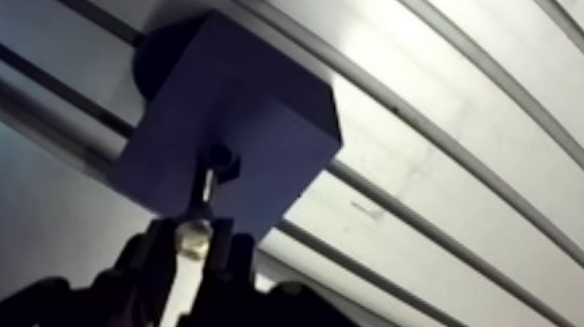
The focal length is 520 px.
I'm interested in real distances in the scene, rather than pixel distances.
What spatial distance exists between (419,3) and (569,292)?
0.244m

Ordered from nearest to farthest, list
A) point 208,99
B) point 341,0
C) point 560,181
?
point 208,99
point 341,0
point 560,181

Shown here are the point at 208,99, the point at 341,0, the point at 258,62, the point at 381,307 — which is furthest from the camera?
the point at 381,307

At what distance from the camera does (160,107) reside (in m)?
0.201

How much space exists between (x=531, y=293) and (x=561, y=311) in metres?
0.041

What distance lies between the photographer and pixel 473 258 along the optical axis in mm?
333

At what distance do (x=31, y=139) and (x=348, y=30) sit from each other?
0.612ft

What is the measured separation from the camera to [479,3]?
0.248 metres

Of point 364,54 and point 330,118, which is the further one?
point 364,54

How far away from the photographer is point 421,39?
258mm

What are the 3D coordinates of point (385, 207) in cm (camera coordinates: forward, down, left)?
(31.0, 2.6, -5.7)

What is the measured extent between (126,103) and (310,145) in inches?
4.76

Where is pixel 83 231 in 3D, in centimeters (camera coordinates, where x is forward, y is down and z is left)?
(30.2, 4.2, 13.0)

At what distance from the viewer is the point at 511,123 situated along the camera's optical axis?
0.280 m

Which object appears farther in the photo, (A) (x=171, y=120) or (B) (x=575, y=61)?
(B) (x=575, y=61)

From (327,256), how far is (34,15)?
0.228 m

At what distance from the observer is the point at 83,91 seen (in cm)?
27.1

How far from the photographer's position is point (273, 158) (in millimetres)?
212

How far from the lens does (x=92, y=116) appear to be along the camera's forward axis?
0.281m

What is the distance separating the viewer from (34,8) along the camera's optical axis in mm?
248

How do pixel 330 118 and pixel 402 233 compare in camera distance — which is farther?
pixel 402 233

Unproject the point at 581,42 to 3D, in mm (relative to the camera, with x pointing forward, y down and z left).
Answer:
(261, -72, -168)

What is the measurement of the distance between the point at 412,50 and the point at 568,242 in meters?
0.186
